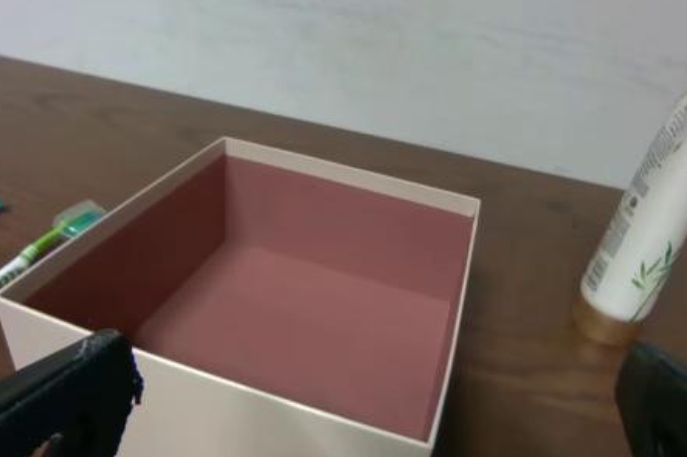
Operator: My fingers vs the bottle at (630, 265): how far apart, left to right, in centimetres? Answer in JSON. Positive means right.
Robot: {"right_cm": 16.8}
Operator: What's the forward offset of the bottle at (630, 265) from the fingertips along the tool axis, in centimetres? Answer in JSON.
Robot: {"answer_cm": 20.5}
